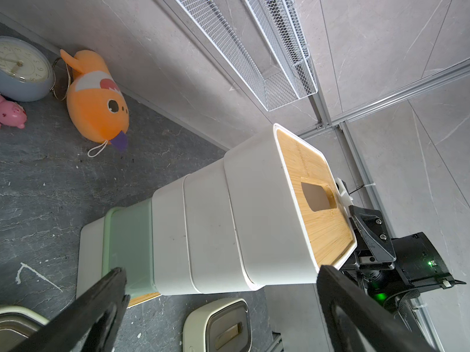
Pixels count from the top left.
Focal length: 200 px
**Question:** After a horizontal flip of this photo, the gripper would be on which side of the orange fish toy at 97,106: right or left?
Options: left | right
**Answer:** left

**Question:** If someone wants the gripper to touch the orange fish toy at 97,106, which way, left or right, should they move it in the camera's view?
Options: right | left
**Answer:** left

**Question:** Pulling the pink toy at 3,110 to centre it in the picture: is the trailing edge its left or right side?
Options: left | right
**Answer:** left

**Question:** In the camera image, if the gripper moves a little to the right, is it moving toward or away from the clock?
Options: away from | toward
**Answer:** away from

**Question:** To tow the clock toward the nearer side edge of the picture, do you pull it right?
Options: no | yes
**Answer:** no

